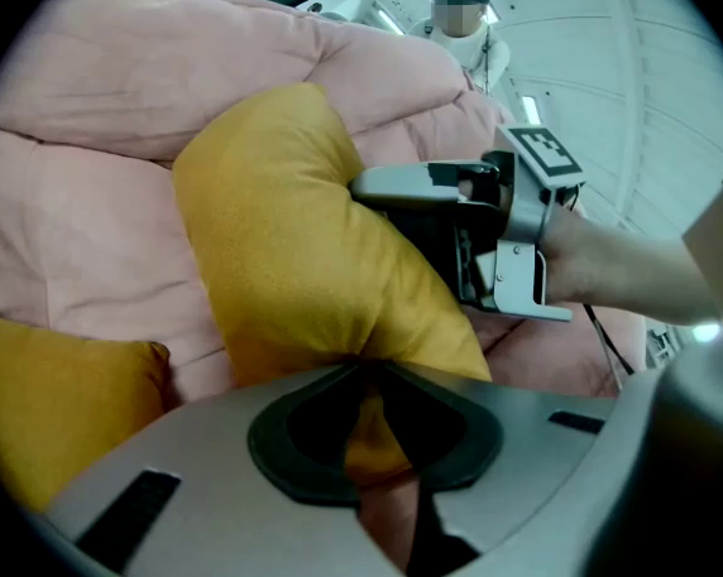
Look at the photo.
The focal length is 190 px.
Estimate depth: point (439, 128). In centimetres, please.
21.2 cm
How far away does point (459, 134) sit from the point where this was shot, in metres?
0.202 m
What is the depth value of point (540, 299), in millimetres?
99 mm
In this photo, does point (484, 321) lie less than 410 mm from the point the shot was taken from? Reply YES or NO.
YES
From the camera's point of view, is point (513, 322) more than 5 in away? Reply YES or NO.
YES
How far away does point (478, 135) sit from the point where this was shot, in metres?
0.192 m
